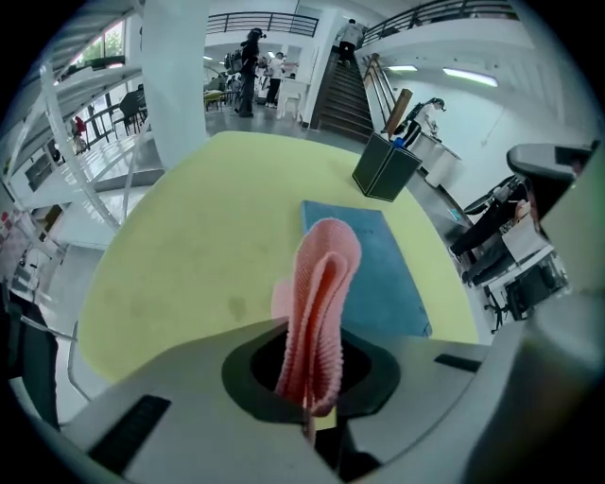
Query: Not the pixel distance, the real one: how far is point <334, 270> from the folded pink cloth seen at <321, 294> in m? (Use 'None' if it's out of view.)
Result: They're about 0.019 meters apart.
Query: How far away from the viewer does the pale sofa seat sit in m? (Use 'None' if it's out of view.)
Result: None
